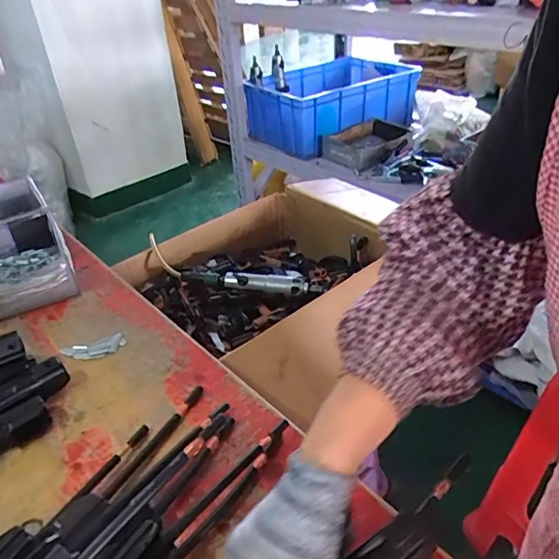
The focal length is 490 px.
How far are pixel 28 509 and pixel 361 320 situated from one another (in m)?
0.36

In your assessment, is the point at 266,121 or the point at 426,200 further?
the point at 266,121

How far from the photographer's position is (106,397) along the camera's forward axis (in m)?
0.56

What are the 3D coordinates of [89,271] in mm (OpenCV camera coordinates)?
(-300, -13, 782)

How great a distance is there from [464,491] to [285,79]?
1.50m

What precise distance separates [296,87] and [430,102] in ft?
1.67

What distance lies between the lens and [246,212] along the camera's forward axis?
43.73 inches

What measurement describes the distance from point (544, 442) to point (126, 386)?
2.499 feet

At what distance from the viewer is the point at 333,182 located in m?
1.18

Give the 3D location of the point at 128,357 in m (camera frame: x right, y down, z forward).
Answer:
(-0.186, 0.097, 0.609)

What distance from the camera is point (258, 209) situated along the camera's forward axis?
1.12m

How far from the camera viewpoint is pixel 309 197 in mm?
1069

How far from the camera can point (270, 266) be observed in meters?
1.06

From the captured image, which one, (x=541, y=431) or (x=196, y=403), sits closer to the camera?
(x=196, y=403)

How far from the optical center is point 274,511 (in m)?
0.31

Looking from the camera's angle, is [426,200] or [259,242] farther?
[259,242]

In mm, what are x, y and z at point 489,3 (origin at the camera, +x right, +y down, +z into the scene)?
(522, -686, 1228)

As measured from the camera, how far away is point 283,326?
0.74m

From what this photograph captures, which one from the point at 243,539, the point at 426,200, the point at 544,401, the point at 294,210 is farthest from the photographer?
the point at 294,210

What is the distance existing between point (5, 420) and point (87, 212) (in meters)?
2.42

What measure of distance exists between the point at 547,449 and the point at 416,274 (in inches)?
28.94

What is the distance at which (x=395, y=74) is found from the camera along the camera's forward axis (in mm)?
1743

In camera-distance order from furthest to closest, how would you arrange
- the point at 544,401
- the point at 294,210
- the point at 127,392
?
the point at 294,210, the point at 544,401, the point at 127,392
